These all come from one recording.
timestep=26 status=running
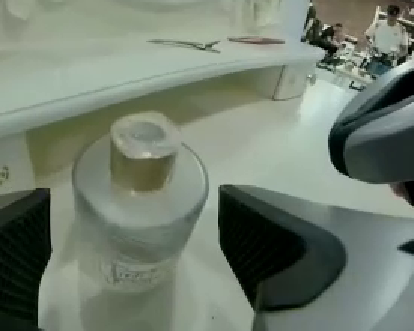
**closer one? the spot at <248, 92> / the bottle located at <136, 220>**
the bottle located at <136, 220>

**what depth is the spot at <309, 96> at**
~47 cm

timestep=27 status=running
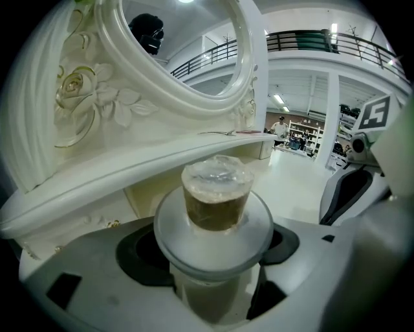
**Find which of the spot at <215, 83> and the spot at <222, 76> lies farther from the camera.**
the spot at <215, 83>

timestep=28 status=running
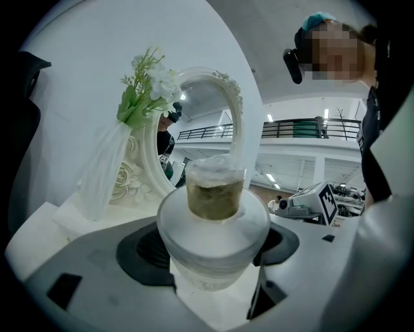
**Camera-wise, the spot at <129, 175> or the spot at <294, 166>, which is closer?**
the spot at <129, 175>

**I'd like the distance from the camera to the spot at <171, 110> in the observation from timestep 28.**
~23 cm

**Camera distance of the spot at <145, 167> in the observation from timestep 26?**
~9 cm

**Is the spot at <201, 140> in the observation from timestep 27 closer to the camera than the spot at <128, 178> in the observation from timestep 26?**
no

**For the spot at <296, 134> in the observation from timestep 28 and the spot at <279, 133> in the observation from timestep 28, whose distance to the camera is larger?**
the spot at <279, 133> in the observation from timestep 28

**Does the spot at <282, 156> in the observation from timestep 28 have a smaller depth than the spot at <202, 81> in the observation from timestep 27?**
yes

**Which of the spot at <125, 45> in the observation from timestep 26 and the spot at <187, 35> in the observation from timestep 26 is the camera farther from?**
the spot at <187, 35> in the observation from timestep 26

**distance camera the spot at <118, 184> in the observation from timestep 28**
~20 cm

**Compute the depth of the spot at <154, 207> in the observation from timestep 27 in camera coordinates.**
~13 cm

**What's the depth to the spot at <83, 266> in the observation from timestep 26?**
~14 cm

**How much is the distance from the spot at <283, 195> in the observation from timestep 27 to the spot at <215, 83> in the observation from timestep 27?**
~422 cm

